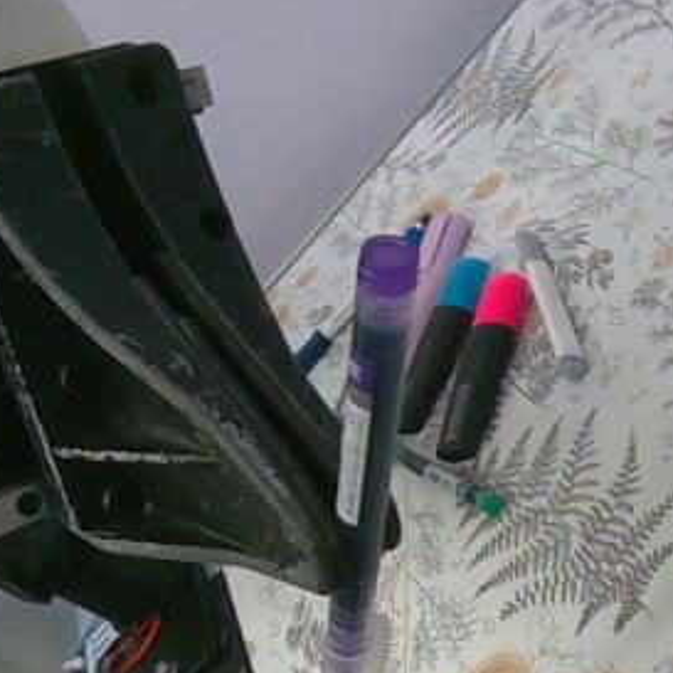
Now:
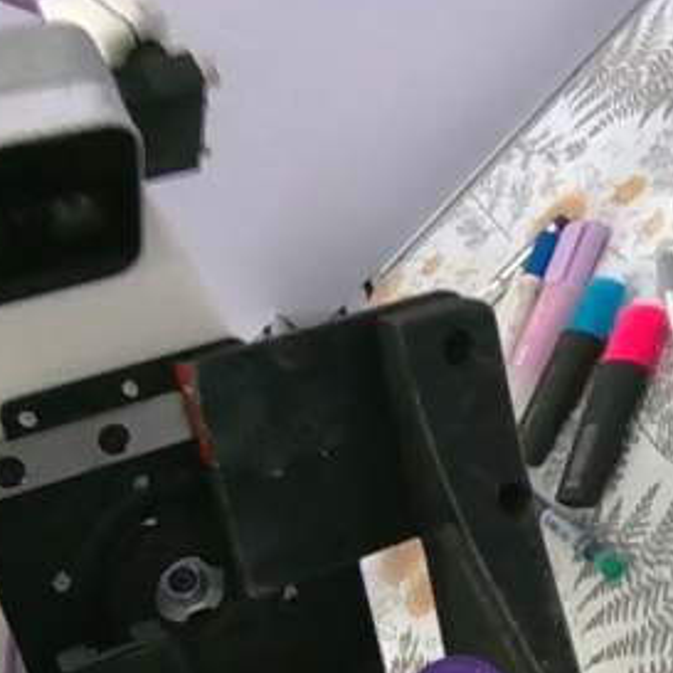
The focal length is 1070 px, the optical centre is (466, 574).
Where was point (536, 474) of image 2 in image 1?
[414, 441]
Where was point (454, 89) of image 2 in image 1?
[319, 122]
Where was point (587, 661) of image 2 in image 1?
[475, 593]
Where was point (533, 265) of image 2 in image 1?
hidden
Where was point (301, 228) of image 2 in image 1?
hidden
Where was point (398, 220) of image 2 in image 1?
[271, 249]
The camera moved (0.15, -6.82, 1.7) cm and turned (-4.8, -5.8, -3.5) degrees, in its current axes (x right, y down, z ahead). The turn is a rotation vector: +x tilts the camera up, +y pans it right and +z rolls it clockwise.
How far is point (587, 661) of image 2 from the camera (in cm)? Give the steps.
Same point in image 1: (475, 593)
Lens distortion: small
With the camera's turn undone = (475, 593) rotated by (4.8, 5.8, 3.5) degrees = (585, 507)
Parallax in y = 507 - 661 = -154 px
Pixels from centre = 507 - 574 = -67 px
Depth = (focal length × move down - pixels from centre × move ahead) / parallax = (1070 × (-6.82) - (-67) × 1.7) / (-154) = (-7297.4 - (-113.9)) / (-154) = -7183.5 / (-154) = 46.6 cm
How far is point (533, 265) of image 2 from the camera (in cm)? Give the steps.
Same point in image 1: hidden, so can't triangulate
Estimated depth ≈ 61.0 cm
